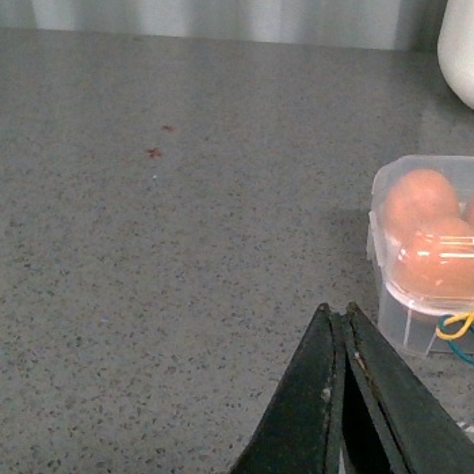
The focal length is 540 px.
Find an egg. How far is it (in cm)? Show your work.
Position in the image: (439, 263)
Endpoints: (437, 218), (437, 297)
Apparent size = 297 - 218 = 79 px
Actual size ≈ 3.6 cm
Distance from the camera = focal length · actual size / apparent size = 540 · 3.6 / 79 = 24.6 cm
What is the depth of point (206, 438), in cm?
22.0
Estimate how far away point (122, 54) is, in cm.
66.3
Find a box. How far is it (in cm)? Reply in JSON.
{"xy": [469, 232], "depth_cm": 24.6}
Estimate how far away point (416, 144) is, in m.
0.47
